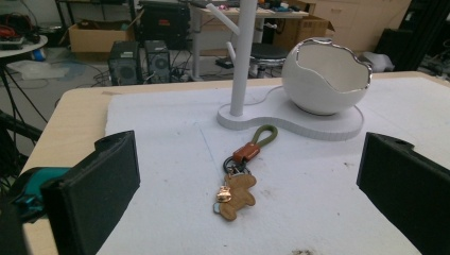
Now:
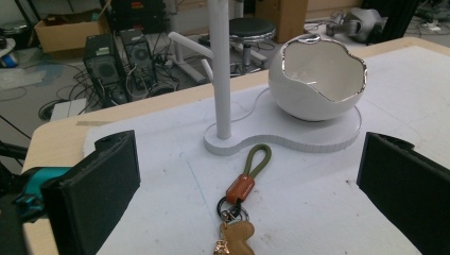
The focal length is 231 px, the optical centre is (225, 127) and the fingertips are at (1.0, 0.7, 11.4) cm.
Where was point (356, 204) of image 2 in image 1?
[351, 181]
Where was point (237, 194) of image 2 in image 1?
[243, 155]
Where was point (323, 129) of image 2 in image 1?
[327, 121]
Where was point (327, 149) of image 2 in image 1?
[329, 136]
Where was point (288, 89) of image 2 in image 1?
[299, 83]
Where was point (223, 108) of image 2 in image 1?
[239, 89]
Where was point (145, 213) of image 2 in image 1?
[158, 159]
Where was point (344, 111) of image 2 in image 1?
[349, 106]
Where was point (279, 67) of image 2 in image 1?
[293, 60]
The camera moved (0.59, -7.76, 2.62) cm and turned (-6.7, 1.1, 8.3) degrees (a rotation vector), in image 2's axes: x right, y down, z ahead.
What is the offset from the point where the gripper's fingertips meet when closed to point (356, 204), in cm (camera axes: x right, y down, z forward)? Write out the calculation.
In image 1: (351, 181)
Lens distortion: small
With the camera's turn undone = (351, 181) rotated by (6.7, -1.1, -8.3) degrees = (348, 135)
Shift in y = 135 − 204 = -69 px
Pixels from centre = 135 − 127 = 8 px
Depth = (focal length × move down − pixels from centre × move ahead) ÷ shift = (231 × (-7.76) − 8 × 2.62) ÷ (-69) = (-1792.56 − 20.96) ÷ (-69) = -1813.52 ÷ (-69) = 26.3 cm
Right of the camera ≈ 15.1 cm
Down from the camera ≈ 8.8 cm
Offset = (right, down, depth) − fingertips = (15.1, 8.8, 26.3) − (1.0, 0.7, 11.4) = (14.1, 8.1, 14.9) cm
Between the fingers? no
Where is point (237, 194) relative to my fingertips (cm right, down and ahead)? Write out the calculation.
In image 1: (243, 155)
Lens distortion: small
With the camera's turn undone = (243, 155) rotated by (6.7, -1.1, -8.3) degrees = (240, 125)
Shift in y = 125 − 194 = -69 px
Pixels from centre = 125 − 127 = -2 px
Depth = (focal length × move down − pixels from centre × move ahead) ÷ shift = (231 × (-7.76) − (-2) × 2.62) ÷ (-69) = (-1792.56 − (-5.24)) ÷ (-69) = -1787.32 ÷ (-69) = 25.9 cm
Right of the camera = (x − centre x) × depth ÷ focal length = (237 − 225) × 25.9 ÷ 231 = 1.3 cm
Down from the camera = (y − centre y) × depth ÷ focal length = (194 − 127) × 25.9 ÷ 231 = 7.5 cm
Offset = (right, down, depth) − fingertips = (1.3, 7.5, 25.9) − (1.0, 0.7, 11.4) = (0.3, 6.8, 14.5) cm
Between the fingers? no
